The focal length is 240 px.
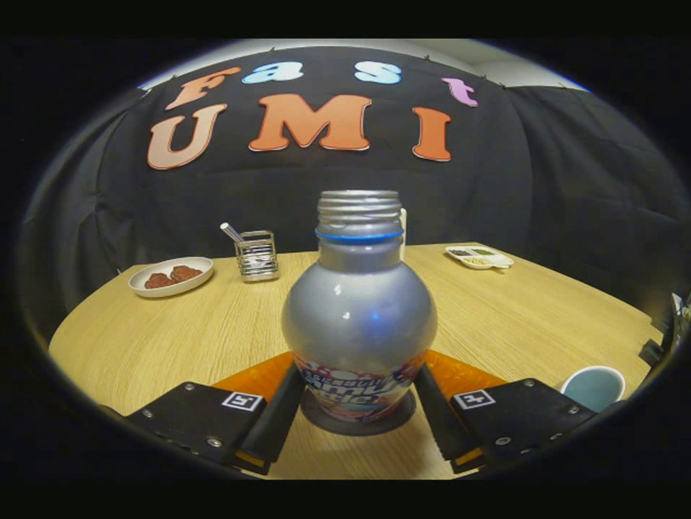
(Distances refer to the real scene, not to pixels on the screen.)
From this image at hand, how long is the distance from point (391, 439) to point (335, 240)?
0.484 feet

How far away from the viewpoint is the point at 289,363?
11.7 cm

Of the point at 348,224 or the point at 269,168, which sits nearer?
the point at 348,224

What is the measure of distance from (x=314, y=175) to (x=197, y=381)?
0.548 meters

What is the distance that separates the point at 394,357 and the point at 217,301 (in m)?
0.314

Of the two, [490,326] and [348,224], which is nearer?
[348,224]

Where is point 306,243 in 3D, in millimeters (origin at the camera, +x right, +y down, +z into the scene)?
(-102, -50, 619)

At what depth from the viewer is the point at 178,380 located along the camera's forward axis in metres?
0.149

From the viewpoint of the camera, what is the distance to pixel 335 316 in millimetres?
80

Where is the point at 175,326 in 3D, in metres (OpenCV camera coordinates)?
(-0.229, 0.099, 0.245)

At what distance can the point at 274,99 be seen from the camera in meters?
0.464

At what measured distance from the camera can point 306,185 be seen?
56.2cm

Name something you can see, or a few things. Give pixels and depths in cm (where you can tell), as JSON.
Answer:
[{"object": "cup", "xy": [594, 386]}, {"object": "small white divided tray", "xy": [479, 256]}, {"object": "wooden table", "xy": [173, 339], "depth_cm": 21.6}, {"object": "white plate", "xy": [170, 277]}, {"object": "round dark coaster", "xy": [326, 424], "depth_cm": 11.8}, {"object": "silver bottle", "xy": [359, 317], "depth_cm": 7.9}]

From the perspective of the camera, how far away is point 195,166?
0.483m

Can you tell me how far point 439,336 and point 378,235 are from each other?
0.210m

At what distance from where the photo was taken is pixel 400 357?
81 millimetres

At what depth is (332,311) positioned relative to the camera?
0.081 m

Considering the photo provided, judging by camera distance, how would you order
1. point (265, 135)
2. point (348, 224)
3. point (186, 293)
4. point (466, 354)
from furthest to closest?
point (265, 135)
point (186, 293)
point (466, 354)
point (348, 224)
